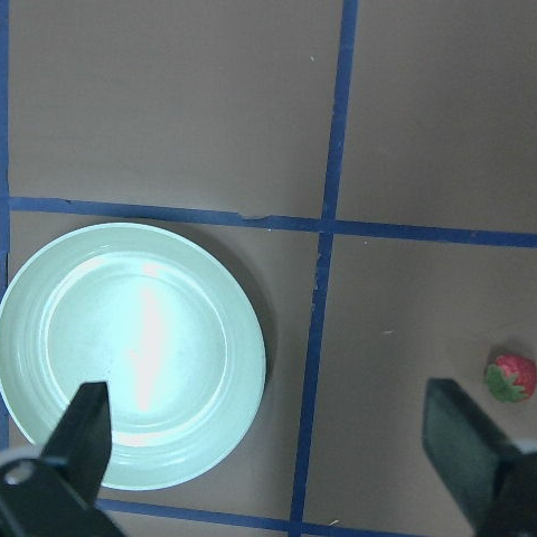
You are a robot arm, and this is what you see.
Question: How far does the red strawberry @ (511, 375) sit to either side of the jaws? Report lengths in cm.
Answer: 17.5 right

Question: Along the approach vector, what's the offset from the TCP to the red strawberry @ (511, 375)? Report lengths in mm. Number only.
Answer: 184

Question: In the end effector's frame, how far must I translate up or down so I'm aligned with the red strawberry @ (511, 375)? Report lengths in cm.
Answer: 7.2 down

